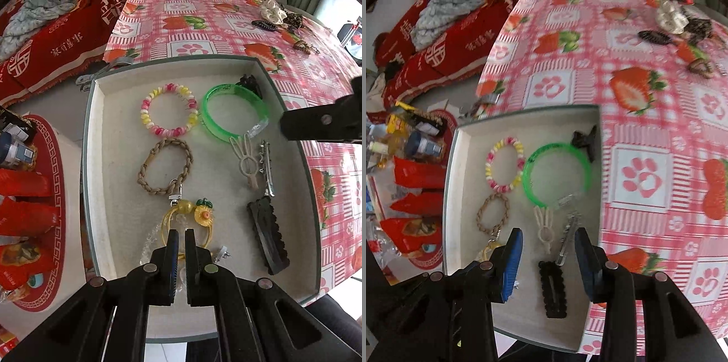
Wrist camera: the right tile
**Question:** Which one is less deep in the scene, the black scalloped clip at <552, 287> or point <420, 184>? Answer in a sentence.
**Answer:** Between the black scalloped clip at <552, 287> and point <420, 184>, the one that comes first in depth is the black scalloped clip at <552, 287>.

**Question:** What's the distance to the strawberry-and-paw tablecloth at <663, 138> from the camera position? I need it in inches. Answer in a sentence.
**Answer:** The strawberry-and-paw tablecloth at <663, 138> has a depth from the camera of 6.4 in.

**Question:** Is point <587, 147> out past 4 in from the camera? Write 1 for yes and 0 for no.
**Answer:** 1

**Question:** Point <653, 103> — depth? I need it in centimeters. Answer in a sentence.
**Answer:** The estimated depth of point <653, 103> from the camera is 17.2 cm.

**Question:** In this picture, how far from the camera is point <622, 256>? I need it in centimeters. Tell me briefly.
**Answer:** Along the camera's viewing axis, point <622, 256> is 16.3 cm out.

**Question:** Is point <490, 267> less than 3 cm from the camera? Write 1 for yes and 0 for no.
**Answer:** 0

